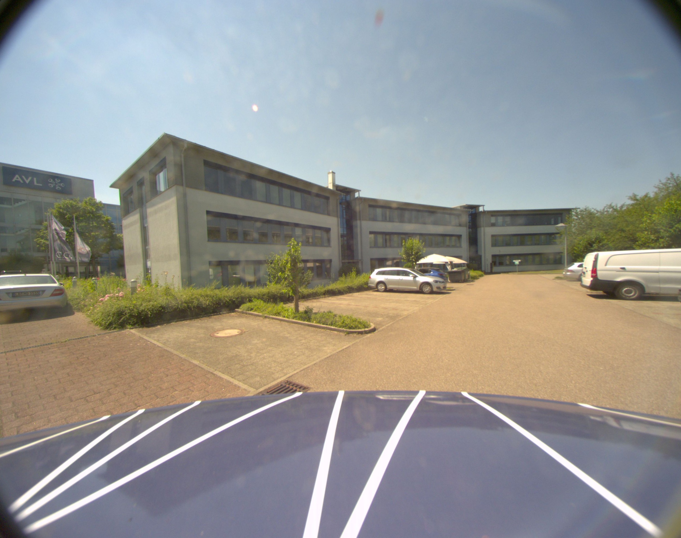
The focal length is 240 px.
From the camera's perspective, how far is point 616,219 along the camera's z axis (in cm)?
2394

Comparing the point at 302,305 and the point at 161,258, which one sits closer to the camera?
the point at 302,305

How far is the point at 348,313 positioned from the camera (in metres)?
8.55

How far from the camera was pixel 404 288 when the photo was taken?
13.6 metres

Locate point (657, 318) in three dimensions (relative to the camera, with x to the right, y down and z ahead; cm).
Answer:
(873, 130, 661)

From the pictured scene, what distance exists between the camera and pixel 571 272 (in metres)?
17.9

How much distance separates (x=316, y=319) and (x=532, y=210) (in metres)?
45.0

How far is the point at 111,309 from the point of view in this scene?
6493mm

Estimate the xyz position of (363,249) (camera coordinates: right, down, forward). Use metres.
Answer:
(2.53, -2.61, 28.03)

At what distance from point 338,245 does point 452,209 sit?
63.9ft

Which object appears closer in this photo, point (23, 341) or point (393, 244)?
point (23, 341)

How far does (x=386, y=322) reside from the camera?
24.1 ft

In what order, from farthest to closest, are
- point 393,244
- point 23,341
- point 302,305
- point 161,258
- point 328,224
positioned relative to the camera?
point 393,244 → point 328,224 → point 161,258 → point 302,305 → point 23,341

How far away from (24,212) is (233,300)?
45083 millimetres

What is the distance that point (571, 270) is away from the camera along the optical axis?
1791cm

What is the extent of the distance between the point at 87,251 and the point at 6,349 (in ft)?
78.5

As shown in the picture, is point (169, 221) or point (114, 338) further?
point (169, 221)

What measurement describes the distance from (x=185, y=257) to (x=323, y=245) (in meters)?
12.4

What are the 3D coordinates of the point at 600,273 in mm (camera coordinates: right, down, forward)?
(10061, 66, 9291)

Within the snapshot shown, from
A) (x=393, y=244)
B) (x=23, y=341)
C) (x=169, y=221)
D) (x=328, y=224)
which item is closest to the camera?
(x=23, y=341)

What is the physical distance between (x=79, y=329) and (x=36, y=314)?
292 centimetres

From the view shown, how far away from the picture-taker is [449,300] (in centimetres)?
1133

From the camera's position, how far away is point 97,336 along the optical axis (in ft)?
19.4
